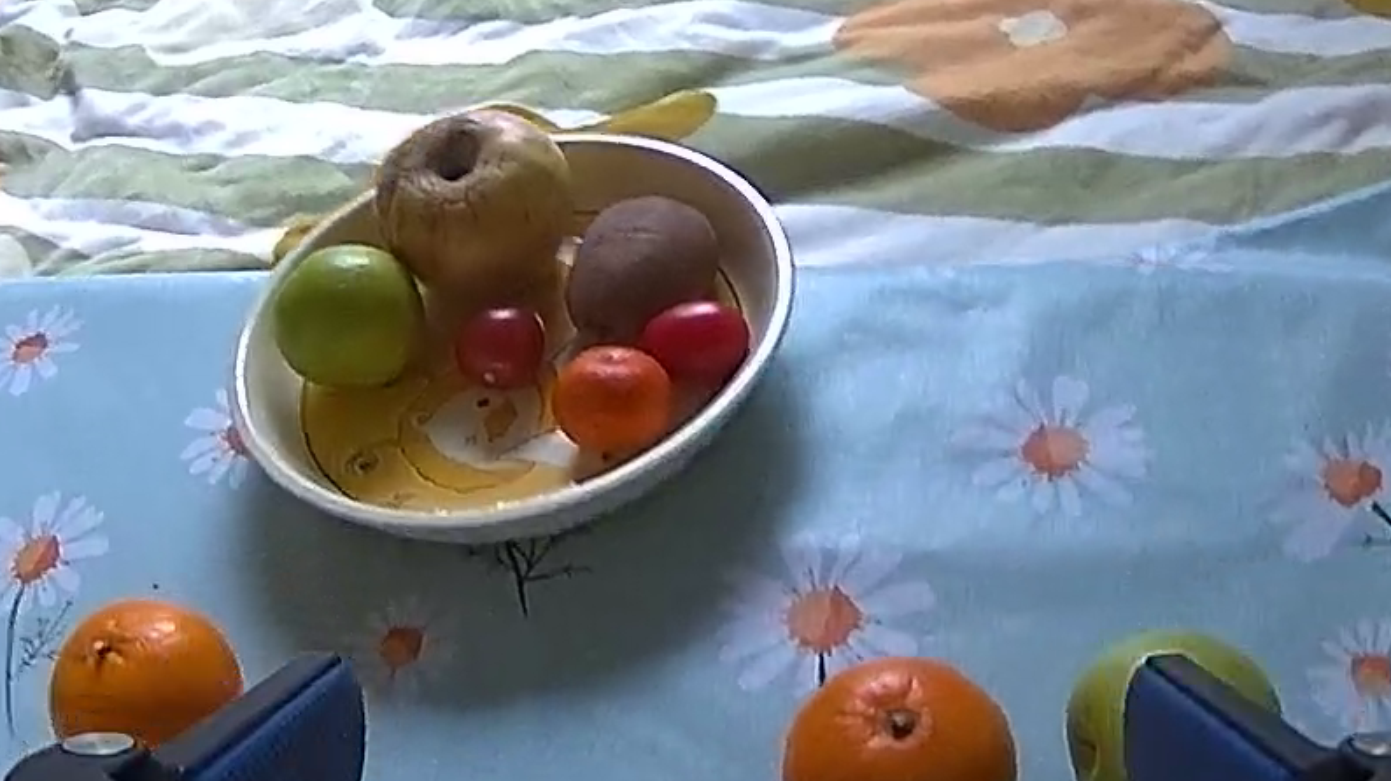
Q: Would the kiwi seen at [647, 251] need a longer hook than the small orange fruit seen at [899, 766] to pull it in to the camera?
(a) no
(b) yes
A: (b)
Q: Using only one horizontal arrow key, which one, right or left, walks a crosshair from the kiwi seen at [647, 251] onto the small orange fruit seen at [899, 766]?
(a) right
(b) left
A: (a)
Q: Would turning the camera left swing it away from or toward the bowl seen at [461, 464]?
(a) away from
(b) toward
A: (b)
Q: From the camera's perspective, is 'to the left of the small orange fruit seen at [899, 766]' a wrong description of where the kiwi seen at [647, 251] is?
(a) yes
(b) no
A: (b)
